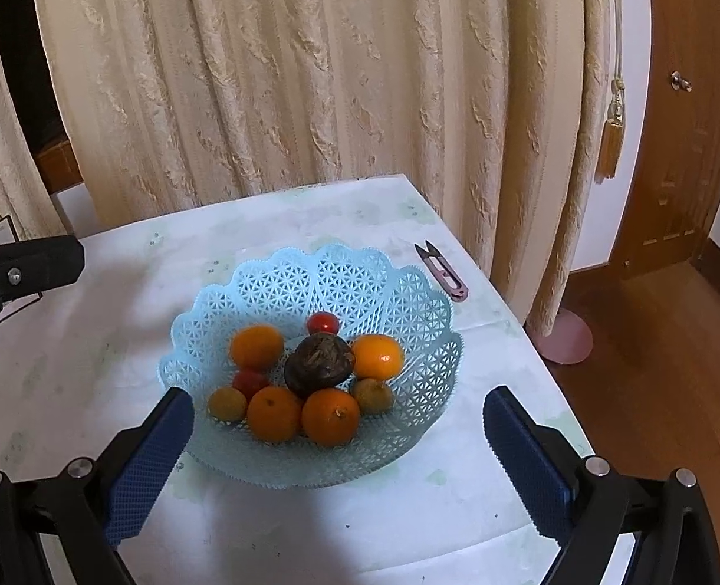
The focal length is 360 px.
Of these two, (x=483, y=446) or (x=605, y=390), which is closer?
(x=483, y=446)

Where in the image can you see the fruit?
(318,367)

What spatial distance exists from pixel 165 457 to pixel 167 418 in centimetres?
1.1

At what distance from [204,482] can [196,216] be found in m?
0.401

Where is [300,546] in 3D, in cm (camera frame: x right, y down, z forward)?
(-3.4, 15.7, 18.2)

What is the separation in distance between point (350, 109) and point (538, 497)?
2.490 feet

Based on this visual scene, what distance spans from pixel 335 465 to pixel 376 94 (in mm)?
716

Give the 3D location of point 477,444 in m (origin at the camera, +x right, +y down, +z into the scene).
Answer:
(0.083, 0.105, 0.228)

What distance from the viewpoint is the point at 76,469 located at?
0.056 m

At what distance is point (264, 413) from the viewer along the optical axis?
22.2 cm

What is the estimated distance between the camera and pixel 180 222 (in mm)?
494

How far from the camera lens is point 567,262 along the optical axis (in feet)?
2.996

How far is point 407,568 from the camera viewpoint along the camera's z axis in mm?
167

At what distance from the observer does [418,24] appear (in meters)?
0.532

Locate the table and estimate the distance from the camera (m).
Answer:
(280,552), 0.179 m

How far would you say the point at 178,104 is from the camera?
1.933 ft

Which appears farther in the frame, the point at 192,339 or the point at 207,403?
the point at 192,339

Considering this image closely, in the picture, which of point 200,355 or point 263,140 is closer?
point 200,355

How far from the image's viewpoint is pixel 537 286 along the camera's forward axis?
0.968 metres
